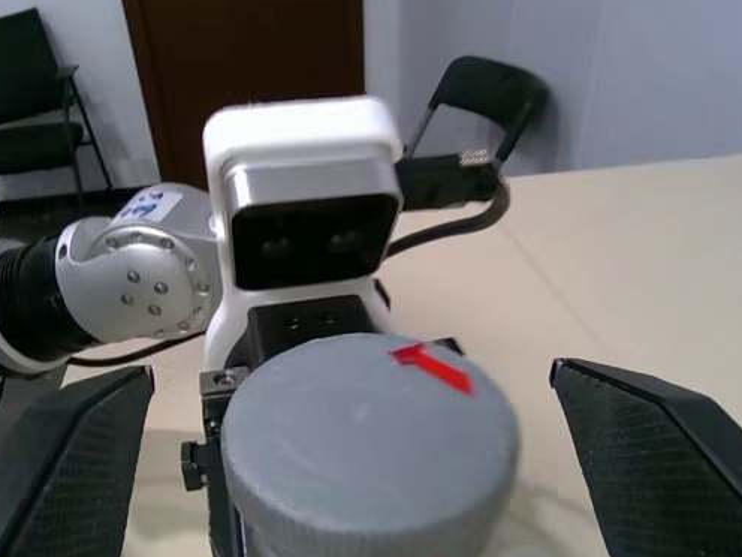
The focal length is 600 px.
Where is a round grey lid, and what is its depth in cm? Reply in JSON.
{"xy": [367, 466], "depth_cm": 7.8}
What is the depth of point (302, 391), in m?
0.09
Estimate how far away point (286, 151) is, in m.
0.14
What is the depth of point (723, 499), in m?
0.06
